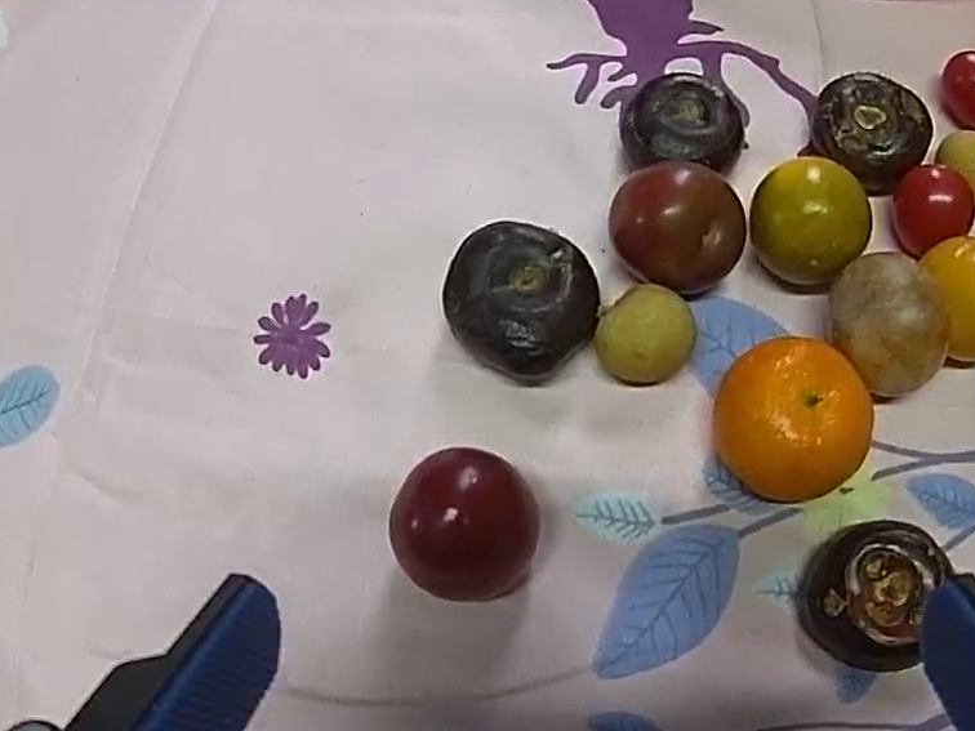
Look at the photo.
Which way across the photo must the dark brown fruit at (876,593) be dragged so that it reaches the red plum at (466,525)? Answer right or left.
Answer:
left
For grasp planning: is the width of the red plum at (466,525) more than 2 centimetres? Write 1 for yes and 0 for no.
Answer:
1
